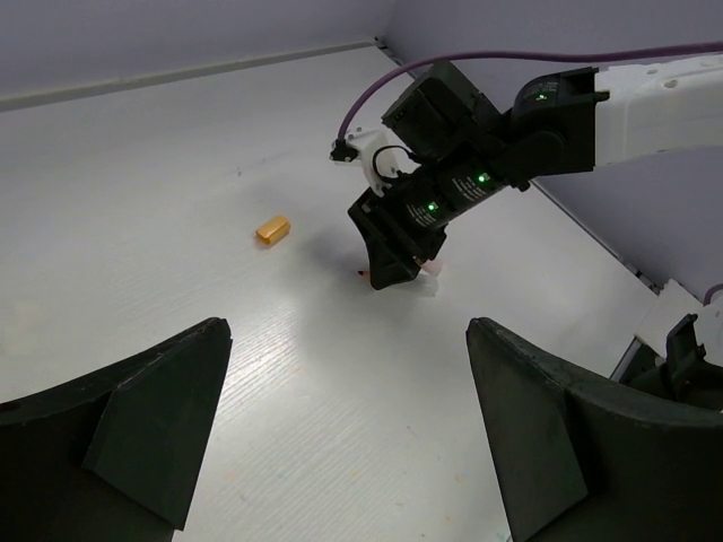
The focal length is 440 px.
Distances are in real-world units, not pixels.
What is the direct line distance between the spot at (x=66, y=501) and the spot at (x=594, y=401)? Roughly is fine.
90 mm.
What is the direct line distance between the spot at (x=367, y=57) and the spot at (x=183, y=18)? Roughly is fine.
355 mm.
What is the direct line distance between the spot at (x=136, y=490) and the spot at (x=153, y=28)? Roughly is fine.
675 mm.
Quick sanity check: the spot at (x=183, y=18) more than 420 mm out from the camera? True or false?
True.
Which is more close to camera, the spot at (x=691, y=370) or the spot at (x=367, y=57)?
The spot at (x=691, y=370).
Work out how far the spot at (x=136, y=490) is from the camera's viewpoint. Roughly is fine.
91 mm.
